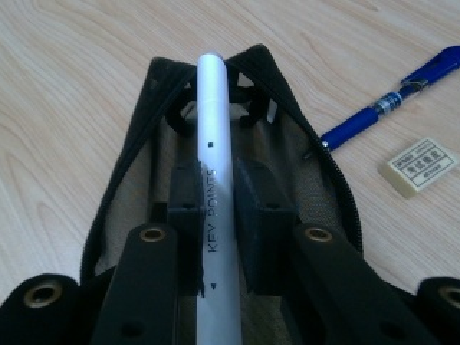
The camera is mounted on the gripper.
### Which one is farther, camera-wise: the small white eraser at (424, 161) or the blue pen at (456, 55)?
the blue pen

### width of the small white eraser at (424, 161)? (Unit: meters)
0.021 m

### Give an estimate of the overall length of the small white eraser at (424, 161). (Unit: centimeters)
3.4 cm

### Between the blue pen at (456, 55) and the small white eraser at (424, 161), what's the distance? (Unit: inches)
3.5 in

